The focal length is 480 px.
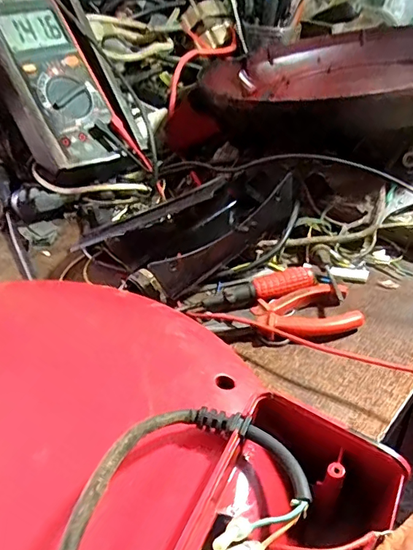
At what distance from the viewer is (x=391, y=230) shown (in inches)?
18.20

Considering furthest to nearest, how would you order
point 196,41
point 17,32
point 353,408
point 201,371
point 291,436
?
point 196,41 > point 17,32 > point 353,408 > point 201,371 > point 291,436

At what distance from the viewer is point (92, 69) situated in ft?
1.948

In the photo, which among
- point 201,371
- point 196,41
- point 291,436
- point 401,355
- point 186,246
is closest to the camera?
point 291,436

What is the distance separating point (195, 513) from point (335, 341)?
8.61 inches

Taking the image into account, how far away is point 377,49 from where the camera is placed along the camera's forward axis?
2.258ft

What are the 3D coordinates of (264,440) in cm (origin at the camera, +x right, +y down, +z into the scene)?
(2.9, 8.3, 22.8)

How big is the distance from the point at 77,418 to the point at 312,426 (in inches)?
4.94

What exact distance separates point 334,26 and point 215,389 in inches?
24.79

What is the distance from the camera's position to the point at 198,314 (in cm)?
40.9

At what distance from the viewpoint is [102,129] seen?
56.5 cm

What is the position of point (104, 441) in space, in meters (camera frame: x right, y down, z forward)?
(-0.052, 0.088, 0.249)

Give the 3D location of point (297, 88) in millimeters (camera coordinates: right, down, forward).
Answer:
(120, -229, 654)

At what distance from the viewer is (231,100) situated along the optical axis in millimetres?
497

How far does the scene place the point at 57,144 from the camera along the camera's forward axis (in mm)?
546

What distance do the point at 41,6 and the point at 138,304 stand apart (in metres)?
0.400

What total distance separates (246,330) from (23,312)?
160mm

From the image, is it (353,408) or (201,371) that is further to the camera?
(353,408)

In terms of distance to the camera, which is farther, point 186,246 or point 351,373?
point 186,246

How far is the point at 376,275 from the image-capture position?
0.443 metres

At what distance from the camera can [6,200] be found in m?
0.558

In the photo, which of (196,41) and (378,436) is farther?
(196,41)

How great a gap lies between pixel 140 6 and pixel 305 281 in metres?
0.588
